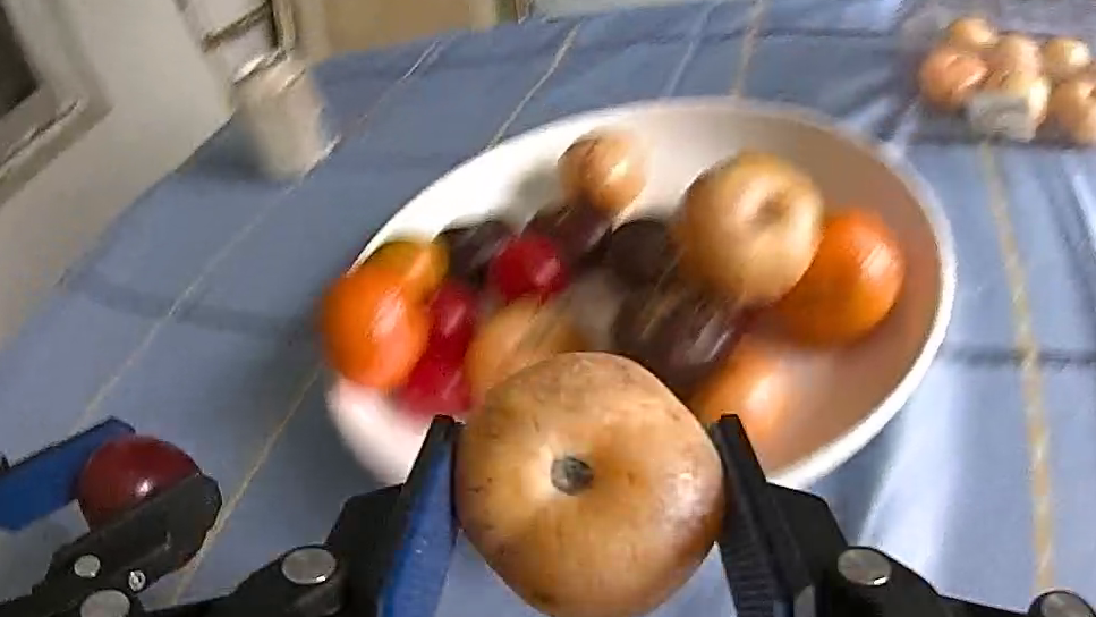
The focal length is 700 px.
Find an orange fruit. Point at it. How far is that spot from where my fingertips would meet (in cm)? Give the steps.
Where the fingertips would meet: pixel (589, 454), depth ≈ 12.9 cm
Orange fruit: pixel (849, 286), depth ≈ 22.8 cm
Ahead = object depth - fingertip depth = 22.8 - 12.9 = 9.9 cm
Right of the fingertips ≈ 9.0 cm
Down from the fingertips ≈ -2.8 cm
Distance = √(ahead² + right² + down²) = √(9.9² + 9.0² + (-2.8)²) = 13.7 cm
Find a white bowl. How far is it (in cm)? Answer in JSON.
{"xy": [855, 388], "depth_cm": 22.4}
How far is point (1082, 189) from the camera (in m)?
0.29
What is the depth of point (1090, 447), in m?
0.19
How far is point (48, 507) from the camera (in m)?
0.15
